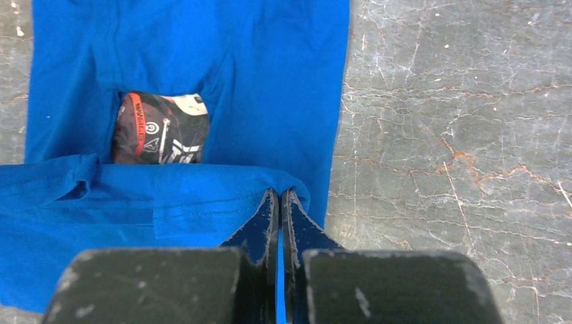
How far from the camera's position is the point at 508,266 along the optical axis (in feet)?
0.77

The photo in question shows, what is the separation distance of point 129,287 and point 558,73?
1.027 feet

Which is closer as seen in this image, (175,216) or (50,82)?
(175,216)

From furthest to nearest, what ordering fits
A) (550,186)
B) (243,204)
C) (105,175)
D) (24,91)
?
(24,91)
(550,186)
(105,175)
(243,204)

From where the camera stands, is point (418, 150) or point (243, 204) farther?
point (418, 150)

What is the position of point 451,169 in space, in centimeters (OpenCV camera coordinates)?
(13.5, 0.5, 23.4)

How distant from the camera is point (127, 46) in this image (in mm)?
229

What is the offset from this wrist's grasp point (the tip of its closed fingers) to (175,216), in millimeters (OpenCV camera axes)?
(-66, 16, 30)

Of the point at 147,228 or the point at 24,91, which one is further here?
the point at 24,91

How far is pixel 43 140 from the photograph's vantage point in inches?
9.69

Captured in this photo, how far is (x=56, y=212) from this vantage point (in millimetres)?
195

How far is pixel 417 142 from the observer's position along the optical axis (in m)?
0.23

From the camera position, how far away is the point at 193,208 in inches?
7.00

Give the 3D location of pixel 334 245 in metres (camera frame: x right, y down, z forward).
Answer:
(0.014, 0.023, 0.081)

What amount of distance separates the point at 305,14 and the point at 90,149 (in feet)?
0.69

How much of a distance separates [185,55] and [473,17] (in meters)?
0.23

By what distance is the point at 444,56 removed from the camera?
0.23m

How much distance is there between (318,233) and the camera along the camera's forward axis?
0.09 metres

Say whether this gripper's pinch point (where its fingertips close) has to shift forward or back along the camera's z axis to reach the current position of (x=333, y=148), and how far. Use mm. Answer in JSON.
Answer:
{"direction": "forward", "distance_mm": 89}

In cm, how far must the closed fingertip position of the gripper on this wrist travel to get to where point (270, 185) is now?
1.1

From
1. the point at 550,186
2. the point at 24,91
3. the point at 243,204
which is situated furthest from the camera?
the point at 24,91

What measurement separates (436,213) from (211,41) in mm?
228

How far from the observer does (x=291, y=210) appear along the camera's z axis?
0.11 m

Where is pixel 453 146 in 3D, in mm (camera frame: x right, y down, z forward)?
(136, -13, 233)

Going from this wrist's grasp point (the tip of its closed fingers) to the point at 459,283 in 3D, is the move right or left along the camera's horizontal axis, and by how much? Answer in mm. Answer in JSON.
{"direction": "right", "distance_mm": 21}

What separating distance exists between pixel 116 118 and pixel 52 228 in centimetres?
9.7

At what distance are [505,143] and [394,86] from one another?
0.10 m
